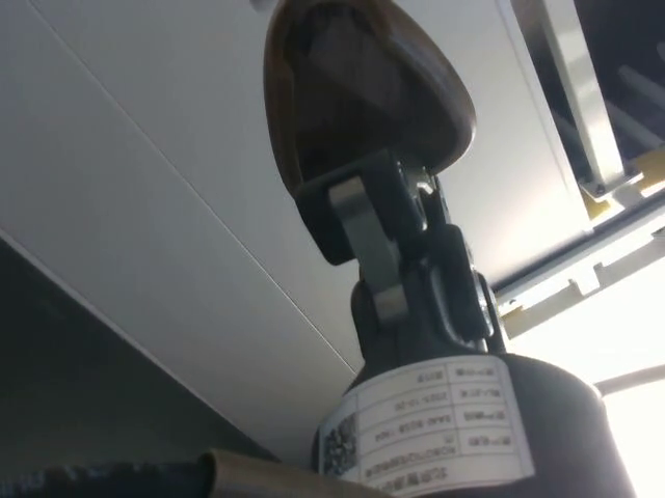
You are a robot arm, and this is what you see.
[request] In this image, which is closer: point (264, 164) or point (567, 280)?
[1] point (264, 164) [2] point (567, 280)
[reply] [1] point (264, 164)
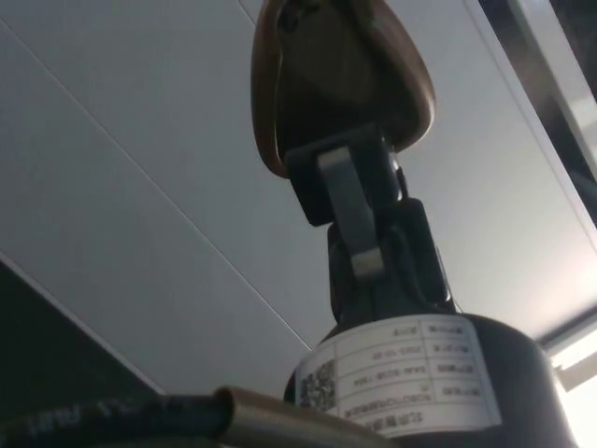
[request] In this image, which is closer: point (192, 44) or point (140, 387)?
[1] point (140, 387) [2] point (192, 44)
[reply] [2] point (192, 44)
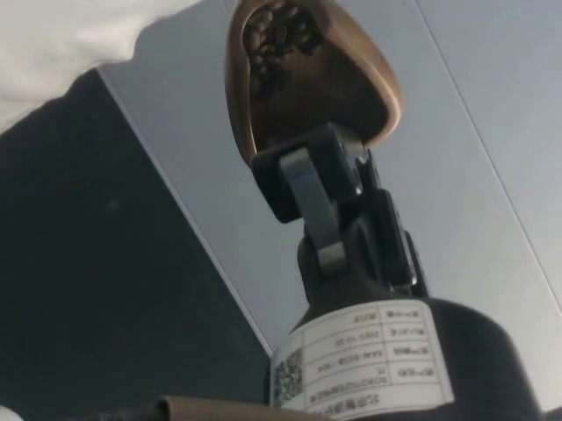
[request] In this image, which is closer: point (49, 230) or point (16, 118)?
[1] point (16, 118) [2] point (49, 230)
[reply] [1] point (16, 118)
